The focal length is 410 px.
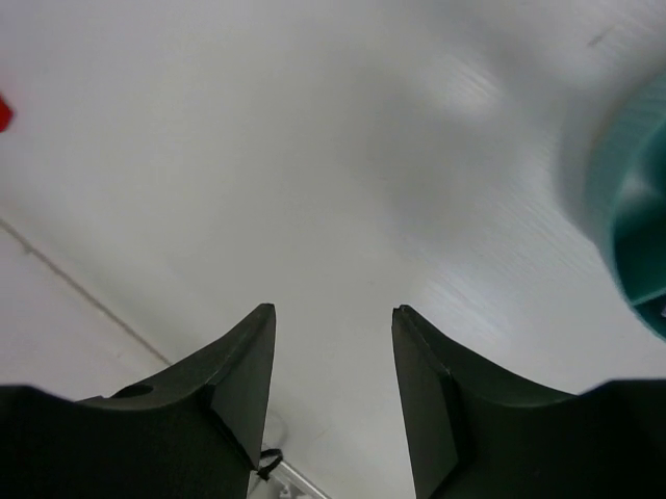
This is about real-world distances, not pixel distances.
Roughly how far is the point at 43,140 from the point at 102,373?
0.29m

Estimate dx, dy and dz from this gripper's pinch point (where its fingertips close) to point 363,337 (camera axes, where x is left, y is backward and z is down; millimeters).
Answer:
(-23, -217, 52)

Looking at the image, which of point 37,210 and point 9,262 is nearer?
point 37,210

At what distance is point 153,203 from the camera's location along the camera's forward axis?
392 millimetres

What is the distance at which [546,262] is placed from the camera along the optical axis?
0.29m

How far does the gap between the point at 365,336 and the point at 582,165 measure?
0.698 feet

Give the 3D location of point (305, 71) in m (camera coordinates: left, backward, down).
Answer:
(0.025, -0.295, -0.133)

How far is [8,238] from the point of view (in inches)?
19.14

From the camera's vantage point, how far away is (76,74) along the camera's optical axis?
367 millimetres

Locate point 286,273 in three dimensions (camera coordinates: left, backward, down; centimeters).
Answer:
(4.8, -36.8, 1.7)

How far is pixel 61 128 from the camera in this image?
397 mm

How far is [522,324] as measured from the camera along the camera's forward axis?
12.21 inches

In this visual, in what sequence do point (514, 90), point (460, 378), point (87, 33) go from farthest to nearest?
point (87, 33) → point (514, 90) → point (460, 378)

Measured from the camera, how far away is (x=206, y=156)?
1.153ft

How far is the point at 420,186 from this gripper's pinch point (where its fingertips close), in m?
0.18

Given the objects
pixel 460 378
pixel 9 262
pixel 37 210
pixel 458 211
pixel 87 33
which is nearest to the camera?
pixel 460 378

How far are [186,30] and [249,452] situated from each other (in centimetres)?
32.3

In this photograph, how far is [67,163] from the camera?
1.354ft

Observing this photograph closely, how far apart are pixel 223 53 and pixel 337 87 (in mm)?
97

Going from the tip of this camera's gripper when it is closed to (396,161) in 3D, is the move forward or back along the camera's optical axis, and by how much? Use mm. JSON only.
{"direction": "forward", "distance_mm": 148}

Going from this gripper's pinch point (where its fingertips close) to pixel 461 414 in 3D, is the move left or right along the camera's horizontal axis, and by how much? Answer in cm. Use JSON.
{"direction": "right", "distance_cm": 2.3}

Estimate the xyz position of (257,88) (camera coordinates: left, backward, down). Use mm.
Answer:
(64, -312, -127)

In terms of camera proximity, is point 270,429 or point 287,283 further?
point 270,429

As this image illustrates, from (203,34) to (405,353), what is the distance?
0.30 metres

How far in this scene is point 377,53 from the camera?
0.899 ft

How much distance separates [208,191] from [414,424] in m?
0.31

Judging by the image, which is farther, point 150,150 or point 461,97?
point 150,150
